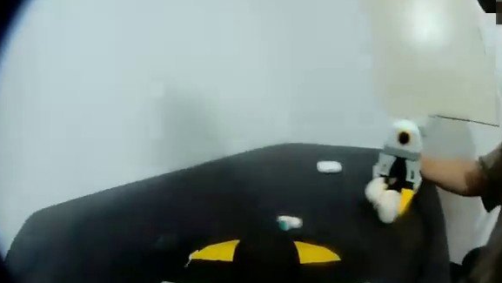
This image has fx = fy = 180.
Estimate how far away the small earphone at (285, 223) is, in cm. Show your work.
Real size ~ 3.1 cm
Opposite edges: (277, 223), (302, 223)
Apparent size = 302 - 277 = 25 px
Depth = focal length * real size / apparent size = 180 * 3.1 / 25 = 22.3 cm
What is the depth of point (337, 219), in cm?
22.9
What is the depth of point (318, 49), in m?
0.727
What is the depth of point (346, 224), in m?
0.215
